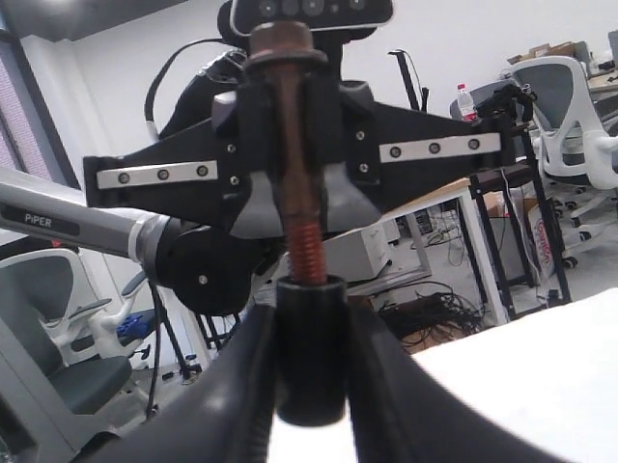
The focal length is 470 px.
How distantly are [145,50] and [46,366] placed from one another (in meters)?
2.677

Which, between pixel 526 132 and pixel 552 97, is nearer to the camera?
pixel 526 132

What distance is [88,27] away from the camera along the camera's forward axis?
3.894 meters

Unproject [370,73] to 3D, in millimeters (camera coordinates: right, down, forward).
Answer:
(466, -1047, 3650)

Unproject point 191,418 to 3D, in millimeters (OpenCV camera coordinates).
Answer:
(-17, 31, 70)

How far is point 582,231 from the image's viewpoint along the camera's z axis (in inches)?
101.96

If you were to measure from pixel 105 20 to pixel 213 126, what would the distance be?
4341 mm

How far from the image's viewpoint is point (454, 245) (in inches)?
123.50

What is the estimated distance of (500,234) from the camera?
2.250m

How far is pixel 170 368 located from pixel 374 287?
1.265 meters

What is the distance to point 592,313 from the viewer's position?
0.660 metres

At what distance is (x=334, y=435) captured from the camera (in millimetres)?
597

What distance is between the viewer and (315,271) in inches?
4.48

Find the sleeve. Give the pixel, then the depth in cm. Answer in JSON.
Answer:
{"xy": [311, 352], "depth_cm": 10.9}

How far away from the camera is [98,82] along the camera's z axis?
12.740ft

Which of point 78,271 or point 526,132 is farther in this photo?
point 78,271

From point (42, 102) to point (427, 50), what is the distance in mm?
3056

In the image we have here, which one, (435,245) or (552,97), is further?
(435,245)
